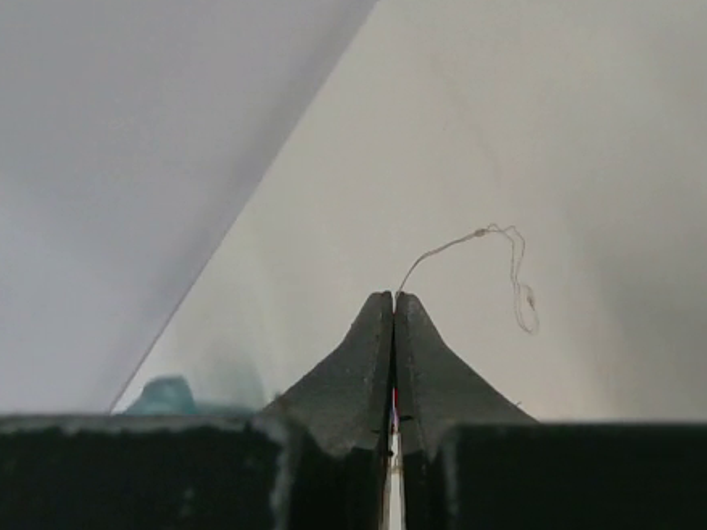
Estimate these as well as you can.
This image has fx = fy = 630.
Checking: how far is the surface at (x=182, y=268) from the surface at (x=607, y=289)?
52.1 centimetres
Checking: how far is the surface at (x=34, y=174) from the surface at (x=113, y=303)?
22.4 centimetres
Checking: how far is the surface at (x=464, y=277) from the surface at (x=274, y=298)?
22.7 centimetres
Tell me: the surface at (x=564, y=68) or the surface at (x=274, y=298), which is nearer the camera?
the surface at (x=564, y=68)
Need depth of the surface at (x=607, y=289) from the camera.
30.7 centimetres
